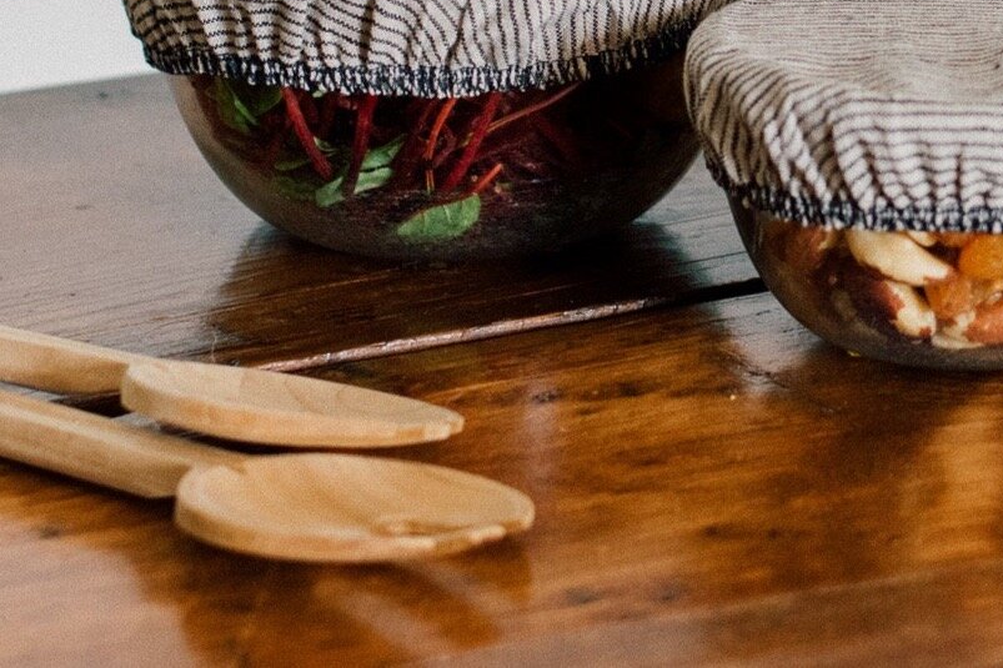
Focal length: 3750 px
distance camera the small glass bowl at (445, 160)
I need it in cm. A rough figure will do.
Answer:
approx. 85 cm
